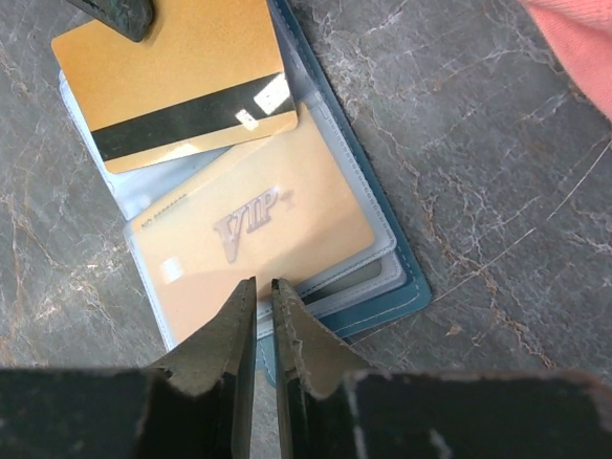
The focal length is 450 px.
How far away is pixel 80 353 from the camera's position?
21.3 centimetres

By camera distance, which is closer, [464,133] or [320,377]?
[320,377]

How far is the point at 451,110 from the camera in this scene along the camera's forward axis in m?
0.144

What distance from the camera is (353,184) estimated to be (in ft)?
0.493

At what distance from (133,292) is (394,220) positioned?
11.9cm

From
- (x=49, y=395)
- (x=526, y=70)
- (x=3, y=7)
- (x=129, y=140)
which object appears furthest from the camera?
(x=3, y=7)

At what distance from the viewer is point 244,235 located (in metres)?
0.159

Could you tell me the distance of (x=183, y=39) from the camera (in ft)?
0.481

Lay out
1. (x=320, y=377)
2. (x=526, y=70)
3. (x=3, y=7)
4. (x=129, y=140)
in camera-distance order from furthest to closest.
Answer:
(x=3, y=7), (x=129, y=140), (x=526, y=70), (x=320, y=377)

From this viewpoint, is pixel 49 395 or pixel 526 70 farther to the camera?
pixel 526 70

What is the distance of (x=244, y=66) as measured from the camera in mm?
146

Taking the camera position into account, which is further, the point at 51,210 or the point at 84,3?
the point at 51,210

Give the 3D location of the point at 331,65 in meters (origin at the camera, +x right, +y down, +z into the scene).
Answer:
(0.008, -0.055, 0.155)

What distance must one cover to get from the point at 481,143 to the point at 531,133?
1.3 cm

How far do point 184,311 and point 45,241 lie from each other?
97mm

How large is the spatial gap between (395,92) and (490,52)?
0.095 feet

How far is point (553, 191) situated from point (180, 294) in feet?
0.423

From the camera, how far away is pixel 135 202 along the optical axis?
18.0cm

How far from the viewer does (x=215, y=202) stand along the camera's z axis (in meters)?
0.163

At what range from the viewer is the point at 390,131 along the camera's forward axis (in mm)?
151

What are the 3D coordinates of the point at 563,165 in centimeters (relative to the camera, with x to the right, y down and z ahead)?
(7.3, -1.8, 13.5)

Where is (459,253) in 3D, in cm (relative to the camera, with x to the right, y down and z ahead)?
(4.8, 0.7, 14.7)

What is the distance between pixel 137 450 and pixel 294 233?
12.2cm
